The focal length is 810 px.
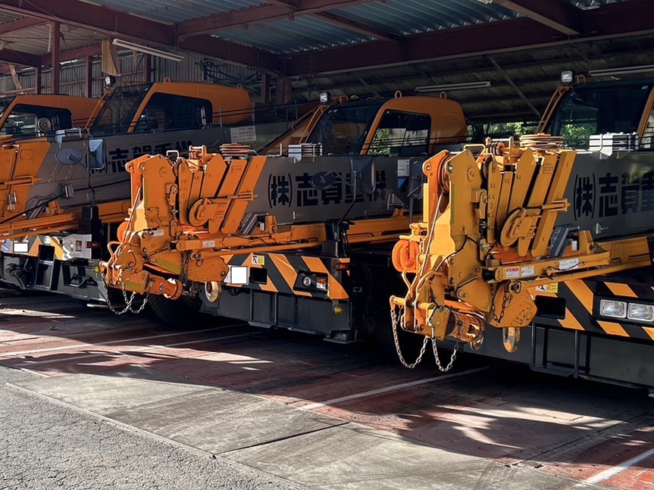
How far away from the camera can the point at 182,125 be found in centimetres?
1248

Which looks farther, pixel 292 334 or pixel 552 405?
pixel 292 334

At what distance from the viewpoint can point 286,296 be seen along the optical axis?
337 inches

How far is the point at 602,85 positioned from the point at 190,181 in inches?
182

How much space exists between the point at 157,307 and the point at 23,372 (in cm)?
264

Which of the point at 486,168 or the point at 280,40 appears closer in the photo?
the point at 486,168

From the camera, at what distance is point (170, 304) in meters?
10.1

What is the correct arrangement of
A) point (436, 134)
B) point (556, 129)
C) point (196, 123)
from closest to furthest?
point (556, 129) < point (436, 134) < point (196, 123)

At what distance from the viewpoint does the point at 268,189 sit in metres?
8.35

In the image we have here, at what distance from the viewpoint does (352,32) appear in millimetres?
14703

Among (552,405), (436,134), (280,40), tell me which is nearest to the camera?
(552,405)

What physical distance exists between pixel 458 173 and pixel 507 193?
21.3 inches

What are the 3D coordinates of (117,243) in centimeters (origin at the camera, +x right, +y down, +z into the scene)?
(-206, -2, 780)

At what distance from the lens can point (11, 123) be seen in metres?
12.3

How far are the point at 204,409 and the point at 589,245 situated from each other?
3.32 meters

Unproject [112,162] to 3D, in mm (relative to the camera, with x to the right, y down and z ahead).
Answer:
(-2973, -1145, 11002)

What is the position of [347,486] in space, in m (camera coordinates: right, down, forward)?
(0.12, 1.42, 4.77)

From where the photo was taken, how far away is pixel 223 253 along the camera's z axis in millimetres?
7919

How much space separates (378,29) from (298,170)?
647 cm

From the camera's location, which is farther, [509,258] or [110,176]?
[110,176]

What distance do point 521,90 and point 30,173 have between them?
368 inches

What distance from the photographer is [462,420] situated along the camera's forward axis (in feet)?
20.8

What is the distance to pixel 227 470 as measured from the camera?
497cm
